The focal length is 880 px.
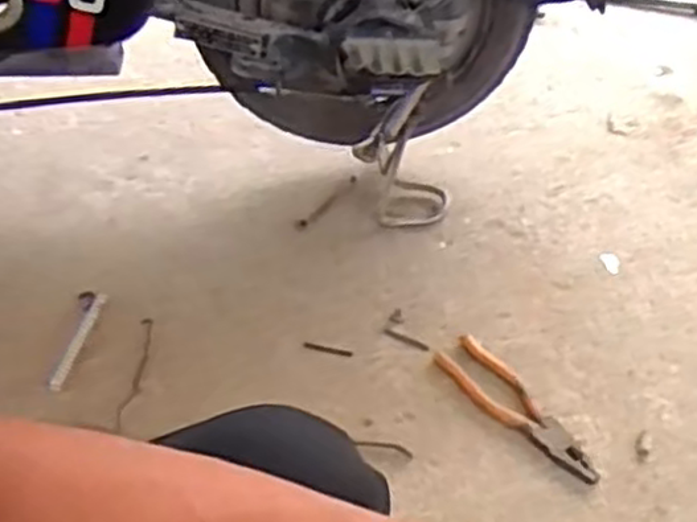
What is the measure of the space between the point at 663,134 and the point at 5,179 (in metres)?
0.762

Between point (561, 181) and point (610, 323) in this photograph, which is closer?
point (610, 323)

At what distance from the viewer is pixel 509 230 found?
3.169 feet

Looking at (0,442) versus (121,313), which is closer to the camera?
(0,442)

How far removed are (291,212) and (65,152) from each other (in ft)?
0.879

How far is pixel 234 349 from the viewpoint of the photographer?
877 millimetres

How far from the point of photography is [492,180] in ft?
3.331

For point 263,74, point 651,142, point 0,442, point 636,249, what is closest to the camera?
point 0,442

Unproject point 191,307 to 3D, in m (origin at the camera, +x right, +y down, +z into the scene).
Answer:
(-0.151, 0.044, 0.902)

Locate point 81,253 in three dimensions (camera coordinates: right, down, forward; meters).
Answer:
(-0.267, -0.009, 0.945)

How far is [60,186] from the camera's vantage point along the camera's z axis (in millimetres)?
993

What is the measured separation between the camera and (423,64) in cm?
76.8

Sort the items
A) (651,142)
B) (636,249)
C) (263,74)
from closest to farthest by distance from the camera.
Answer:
1. (263,74)
2. (636,249)
3. (651,142)

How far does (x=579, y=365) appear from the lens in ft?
2.801

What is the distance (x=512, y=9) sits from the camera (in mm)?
865

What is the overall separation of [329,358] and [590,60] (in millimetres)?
585

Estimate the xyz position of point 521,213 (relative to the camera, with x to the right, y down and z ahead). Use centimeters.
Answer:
(19.6, -5.4, 98.4)

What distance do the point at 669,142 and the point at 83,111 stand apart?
698 millimetres

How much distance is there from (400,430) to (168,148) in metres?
0.433

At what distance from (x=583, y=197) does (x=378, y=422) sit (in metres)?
0.370

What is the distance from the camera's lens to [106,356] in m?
0.877

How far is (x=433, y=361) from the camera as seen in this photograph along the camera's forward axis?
0.857 meters

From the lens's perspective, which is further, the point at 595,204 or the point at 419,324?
the point at 595,204
